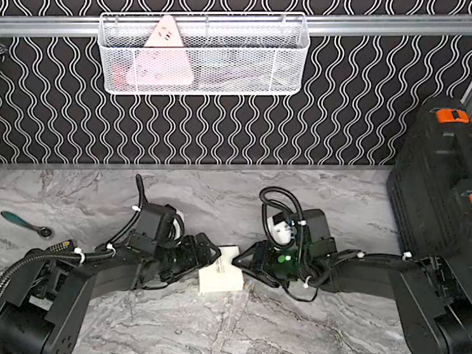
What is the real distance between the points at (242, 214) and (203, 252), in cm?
26.1
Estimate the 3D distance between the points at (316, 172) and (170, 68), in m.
0.523
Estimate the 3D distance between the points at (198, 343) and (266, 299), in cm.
17.5
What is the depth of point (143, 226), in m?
0.822
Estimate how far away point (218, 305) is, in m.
0.984
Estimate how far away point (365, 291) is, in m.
0.683
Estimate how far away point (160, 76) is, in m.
0.907
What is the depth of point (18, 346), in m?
0.540
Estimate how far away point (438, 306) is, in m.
0.553
